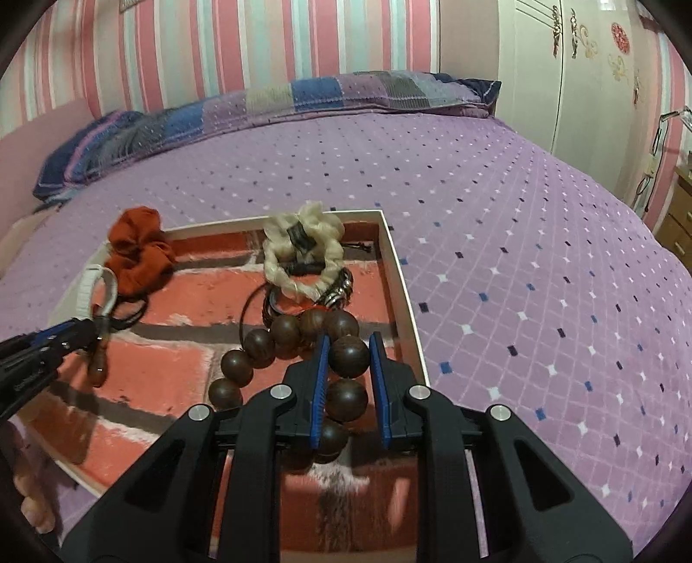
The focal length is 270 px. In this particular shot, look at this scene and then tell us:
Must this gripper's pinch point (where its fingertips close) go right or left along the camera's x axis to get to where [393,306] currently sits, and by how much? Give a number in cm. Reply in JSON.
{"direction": "right", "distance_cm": 3.2}

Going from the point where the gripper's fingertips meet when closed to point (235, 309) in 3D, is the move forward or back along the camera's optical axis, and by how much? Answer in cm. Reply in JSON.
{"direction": "forward", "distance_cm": 6.1}

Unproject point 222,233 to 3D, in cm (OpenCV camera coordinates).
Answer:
(-11.5, -3.9, 23.0)

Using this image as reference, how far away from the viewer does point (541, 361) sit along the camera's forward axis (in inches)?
5.55

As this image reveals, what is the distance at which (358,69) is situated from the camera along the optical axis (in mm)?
1150

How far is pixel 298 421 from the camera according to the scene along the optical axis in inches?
2.59

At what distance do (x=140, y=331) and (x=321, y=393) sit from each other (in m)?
0.19

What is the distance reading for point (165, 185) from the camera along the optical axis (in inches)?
16.44

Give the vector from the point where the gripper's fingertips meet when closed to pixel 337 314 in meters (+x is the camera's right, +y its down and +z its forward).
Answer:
(-0.005, -0.017, 0.008)

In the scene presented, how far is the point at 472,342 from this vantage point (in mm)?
161

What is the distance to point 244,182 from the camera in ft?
1.22

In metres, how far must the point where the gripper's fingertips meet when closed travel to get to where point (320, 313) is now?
0.03

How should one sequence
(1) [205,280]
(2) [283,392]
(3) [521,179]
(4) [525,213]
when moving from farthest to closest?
(3) [521,179]
(4) [525,213]
(1) [205,280]
(2) [283,392]

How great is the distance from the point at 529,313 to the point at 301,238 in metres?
0.19

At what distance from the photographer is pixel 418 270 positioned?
21.5cm

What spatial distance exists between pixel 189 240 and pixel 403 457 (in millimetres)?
255

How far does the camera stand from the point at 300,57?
3.500 ft

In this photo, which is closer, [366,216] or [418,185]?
[366,216]

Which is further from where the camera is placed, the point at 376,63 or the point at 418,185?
the point at 376,63

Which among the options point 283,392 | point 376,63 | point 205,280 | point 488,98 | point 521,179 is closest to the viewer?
point 283,392

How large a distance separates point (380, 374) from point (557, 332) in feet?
0.55

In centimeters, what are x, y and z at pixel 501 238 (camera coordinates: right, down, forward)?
(16.2, -3.8, 24.3)

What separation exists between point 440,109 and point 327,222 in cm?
90.7

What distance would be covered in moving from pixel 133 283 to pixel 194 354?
10.4 cm

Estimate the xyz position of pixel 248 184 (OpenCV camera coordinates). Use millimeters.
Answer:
(-145, -136, 364)

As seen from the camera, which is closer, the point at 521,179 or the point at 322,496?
the point at 322,496

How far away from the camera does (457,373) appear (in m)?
0.15
